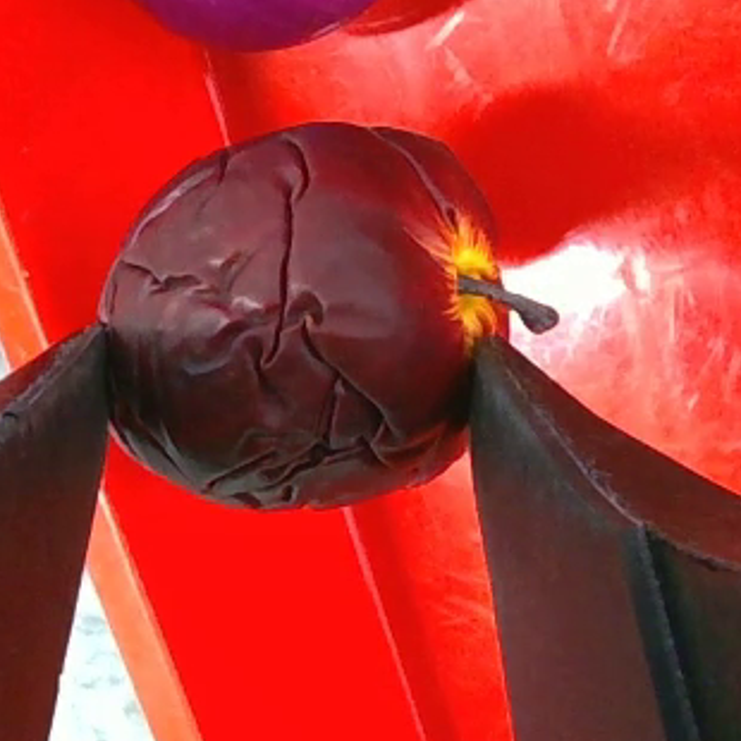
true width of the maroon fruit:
6.0 cm.
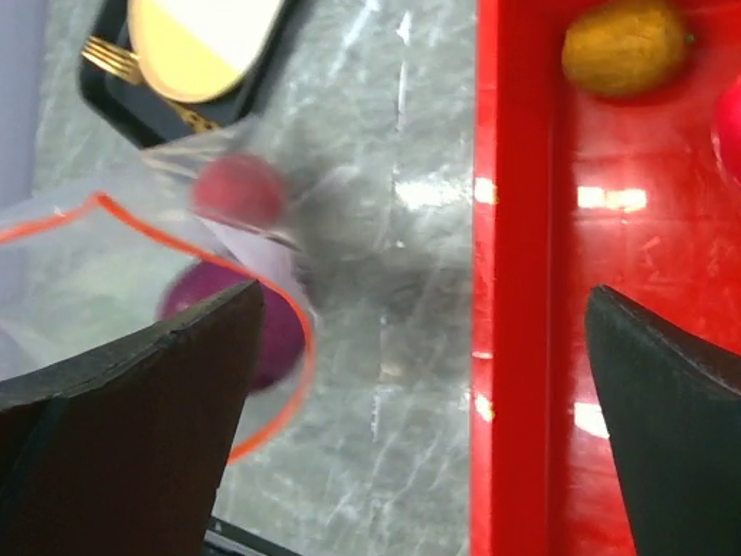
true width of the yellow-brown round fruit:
6.7 cm.
